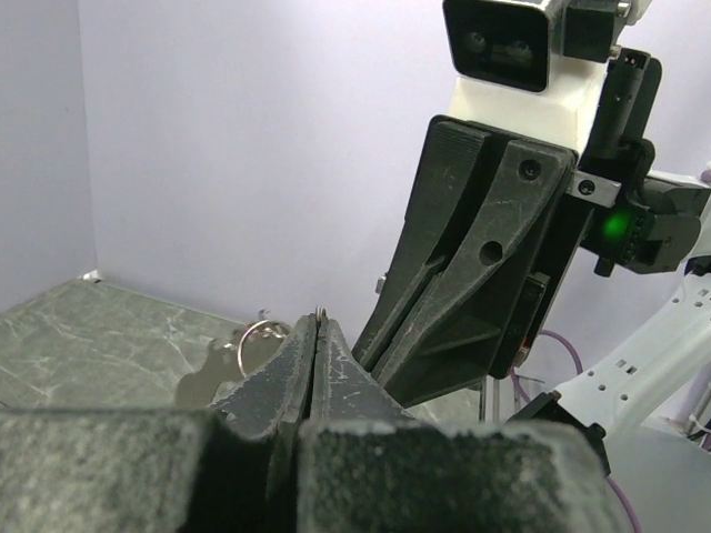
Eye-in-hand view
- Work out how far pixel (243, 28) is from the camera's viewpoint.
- 25.9 inches.
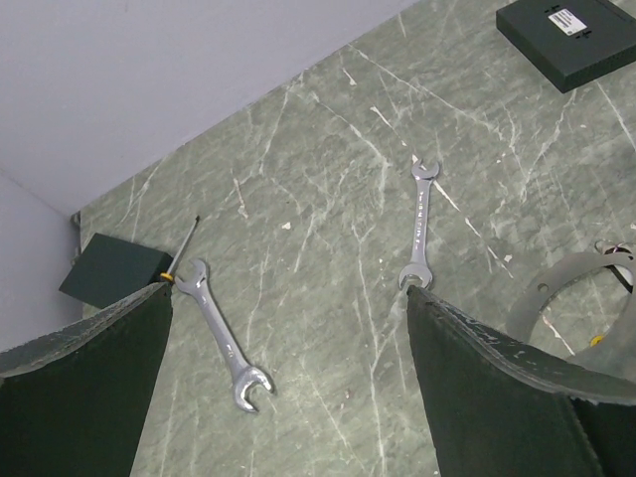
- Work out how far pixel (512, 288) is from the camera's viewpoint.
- 16.2 inches.
